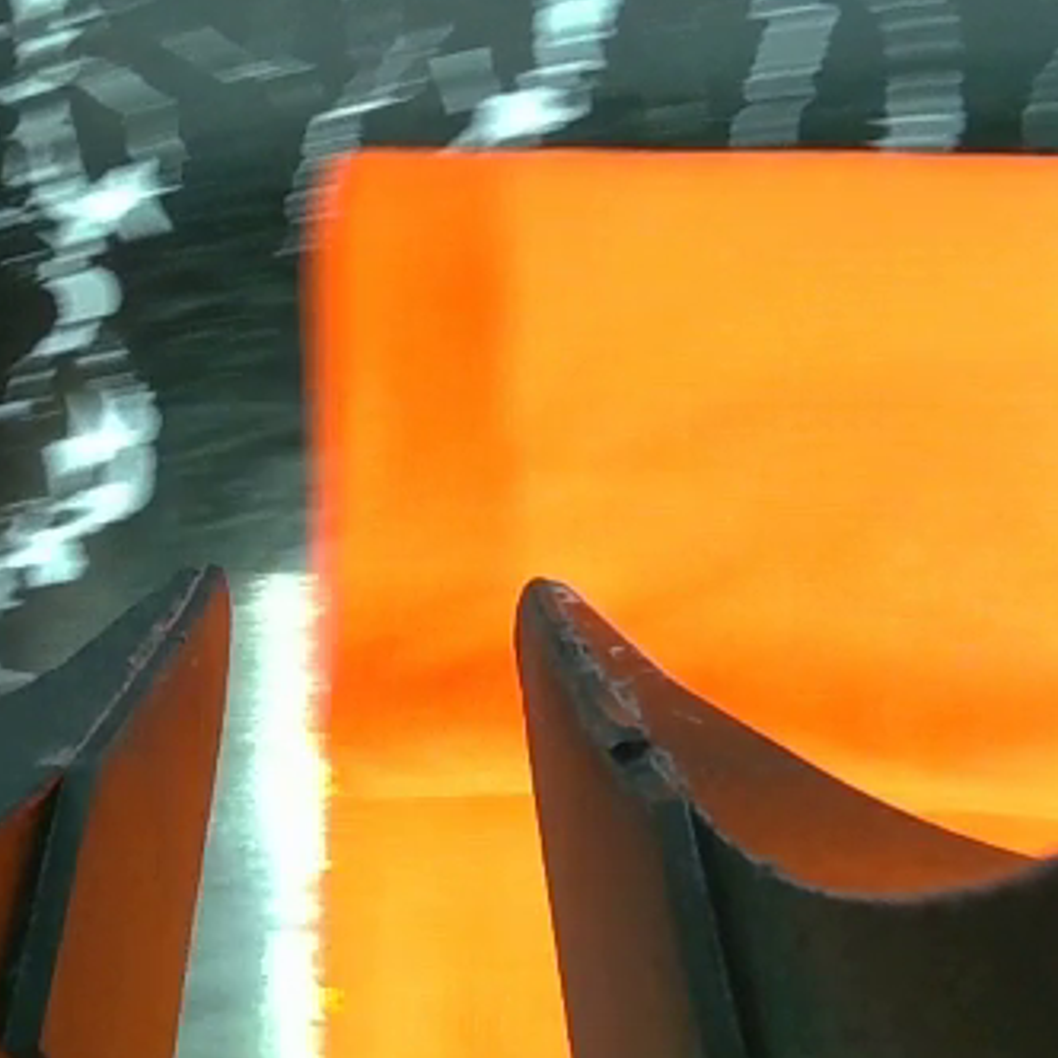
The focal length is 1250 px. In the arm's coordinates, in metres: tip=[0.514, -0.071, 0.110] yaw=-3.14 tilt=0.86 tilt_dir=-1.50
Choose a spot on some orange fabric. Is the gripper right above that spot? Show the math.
Orange fabric: pixel (989, 470)
Where the gripper would land: (413, 547)
Gap right in the image ≈ 0.107 m
Gap up in the image ≈ 0.017 m
Image right, in the arm's axes = (cos(yaw), sin(yaw)) = (cos(-3.14), sin(-3.14)) = (-1.000, -0.002)
Image up, in the arm's axes = (-sin(yaw), cos(yaw)) = (0.002, -1.000)
Move = gap right * image right + gap up * image up = 0.107 * (-1.000, -0.002) + 0.017 * (0.002, -1.000) = (-0.107, -0.017) m
Target = tip + move = (0.514, -0.071) + (-0.107, -0.017) = (0.407, -0.088) m
Length of the move = sqrt((-0.107)^2 + (-0.017)^2) = 0.108 m
Lined up (within 0.02 m)? 0.108 >= 0.02, so no
